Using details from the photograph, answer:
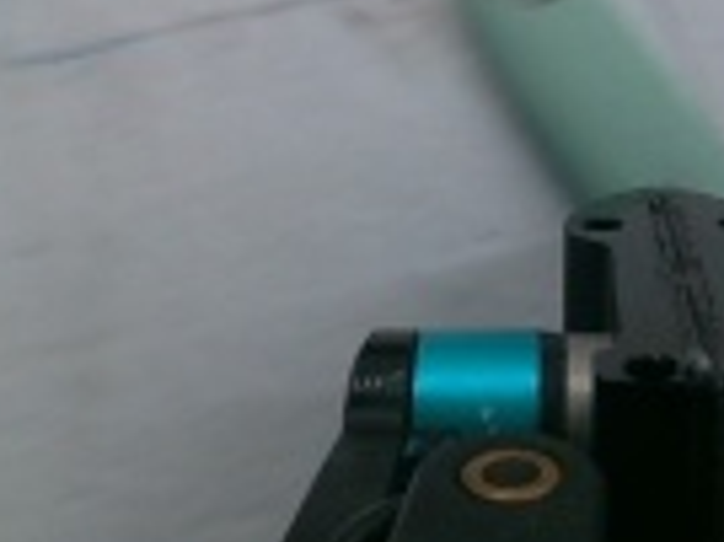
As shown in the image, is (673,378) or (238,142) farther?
(238,142)

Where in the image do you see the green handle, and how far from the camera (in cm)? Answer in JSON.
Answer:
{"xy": [560, 56], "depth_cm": 12.8}

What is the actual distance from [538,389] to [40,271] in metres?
0.060

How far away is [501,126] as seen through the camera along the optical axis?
4.96 inches

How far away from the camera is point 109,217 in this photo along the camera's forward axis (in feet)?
0.405

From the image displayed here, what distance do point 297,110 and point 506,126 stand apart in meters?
0.023

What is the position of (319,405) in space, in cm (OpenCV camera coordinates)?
(-0.4, 1.3, 11.4)

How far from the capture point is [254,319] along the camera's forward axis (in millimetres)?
118

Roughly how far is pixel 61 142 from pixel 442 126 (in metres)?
0.040

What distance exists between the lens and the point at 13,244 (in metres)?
0.122

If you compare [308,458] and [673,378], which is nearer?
[673,378]

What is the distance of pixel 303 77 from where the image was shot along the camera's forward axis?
0.130 meters

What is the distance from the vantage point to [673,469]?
0.075 m

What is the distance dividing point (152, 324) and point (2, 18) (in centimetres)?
4.1

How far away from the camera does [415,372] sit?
8.4 cm

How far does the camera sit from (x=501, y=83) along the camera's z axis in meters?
0.128

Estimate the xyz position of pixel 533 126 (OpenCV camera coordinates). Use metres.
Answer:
(0.019, -0.016, 0.126)
